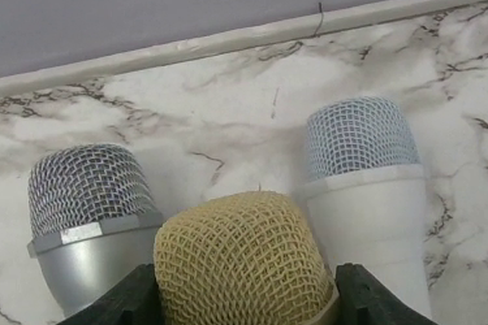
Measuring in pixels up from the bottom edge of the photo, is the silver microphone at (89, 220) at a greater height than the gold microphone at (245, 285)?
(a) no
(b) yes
b

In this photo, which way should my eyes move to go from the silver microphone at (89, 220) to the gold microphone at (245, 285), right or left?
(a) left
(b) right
b

